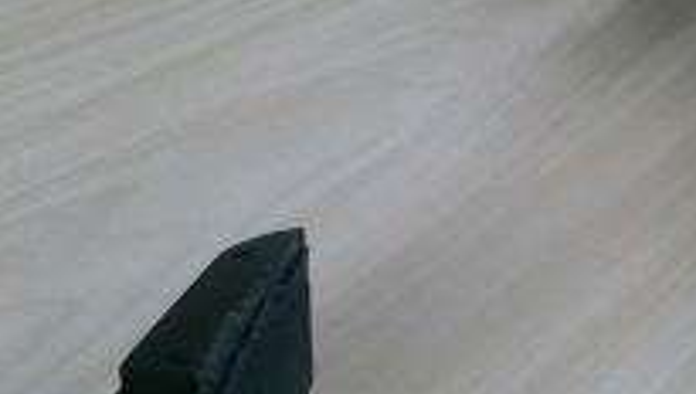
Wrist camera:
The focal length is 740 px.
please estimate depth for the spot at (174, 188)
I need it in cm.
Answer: 23.2cm
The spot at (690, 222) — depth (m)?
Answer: 0.258m
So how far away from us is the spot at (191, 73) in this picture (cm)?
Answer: 25.2cm
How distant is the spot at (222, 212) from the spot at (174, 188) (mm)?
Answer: 16mm
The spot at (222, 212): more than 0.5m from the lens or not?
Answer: no
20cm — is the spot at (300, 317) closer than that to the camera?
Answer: yes
